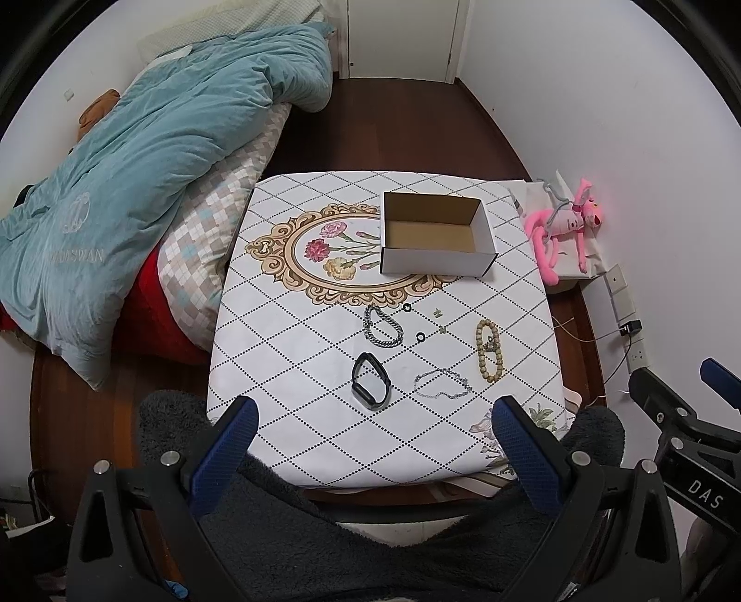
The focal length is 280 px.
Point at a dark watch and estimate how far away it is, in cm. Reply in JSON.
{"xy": [359, 389], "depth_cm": 37.9}
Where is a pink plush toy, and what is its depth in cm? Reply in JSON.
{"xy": [585, 212], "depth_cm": 71.0}
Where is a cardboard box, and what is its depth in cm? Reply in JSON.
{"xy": [441, 235], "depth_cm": 49.1}
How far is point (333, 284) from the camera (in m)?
0.448
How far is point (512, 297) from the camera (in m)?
0.449
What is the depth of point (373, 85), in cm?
162.4
